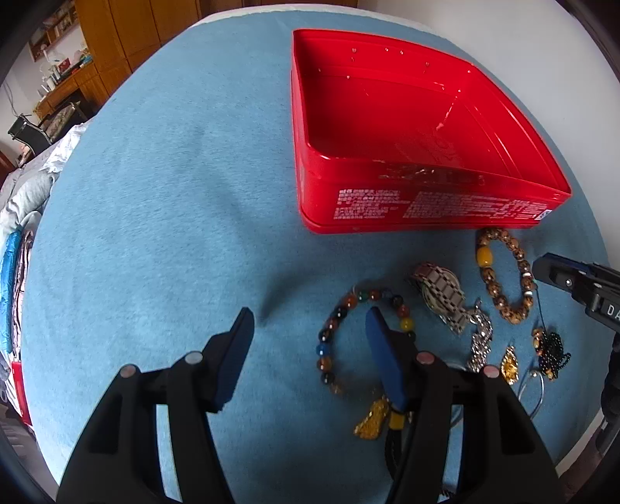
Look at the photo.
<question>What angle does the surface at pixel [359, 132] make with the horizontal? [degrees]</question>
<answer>0°</answer>
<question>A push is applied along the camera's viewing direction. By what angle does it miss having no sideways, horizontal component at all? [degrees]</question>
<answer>23°</answer>
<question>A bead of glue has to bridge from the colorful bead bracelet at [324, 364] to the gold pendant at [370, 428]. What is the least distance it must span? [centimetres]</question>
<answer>1.8 cm</answer>
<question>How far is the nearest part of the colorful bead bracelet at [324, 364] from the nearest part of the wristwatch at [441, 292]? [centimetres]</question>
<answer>1.2 cm</answer>
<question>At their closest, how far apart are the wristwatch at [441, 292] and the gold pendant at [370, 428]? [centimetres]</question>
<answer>5.7 cm</answer>
